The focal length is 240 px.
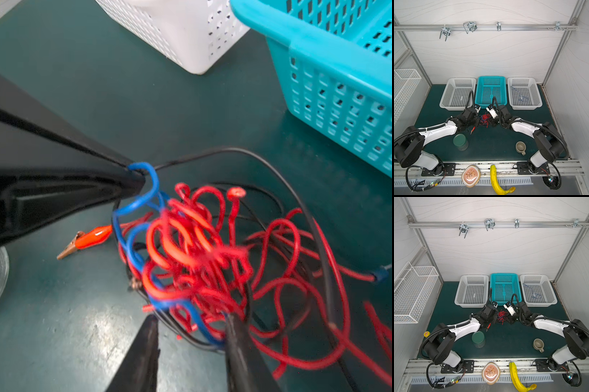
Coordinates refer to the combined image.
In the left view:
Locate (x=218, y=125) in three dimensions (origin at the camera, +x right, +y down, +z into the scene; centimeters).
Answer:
(2.2, -6.4, 23.3)

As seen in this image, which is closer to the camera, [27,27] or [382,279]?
[382,279]

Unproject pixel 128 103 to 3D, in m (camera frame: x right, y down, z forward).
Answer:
(-0.077, -0.099, 0.272)

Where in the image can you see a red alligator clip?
[91, 237]

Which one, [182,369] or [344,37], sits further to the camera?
[344,37]

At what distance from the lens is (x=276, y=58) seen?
0.529ft

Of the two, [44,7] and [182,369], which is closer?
[182,369]

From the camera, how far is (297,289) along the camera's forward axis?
0.171 meters

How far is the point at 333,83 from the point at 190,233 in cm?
11.2

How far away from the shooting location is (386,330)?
5.93 inches

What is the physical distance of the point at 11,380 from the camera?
0.194 metres

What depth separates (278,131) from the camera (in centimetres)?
21.6

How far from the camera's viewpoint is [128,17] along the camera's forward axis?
0.252 meters

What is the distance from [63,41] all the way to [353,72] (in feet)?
1.296

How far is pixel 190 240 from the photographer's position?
0.101 m

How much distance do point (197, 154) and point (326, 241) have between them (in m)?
0.120

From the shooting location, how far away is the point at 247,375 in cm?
6.7

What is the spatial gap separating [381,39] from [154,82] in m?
0.223
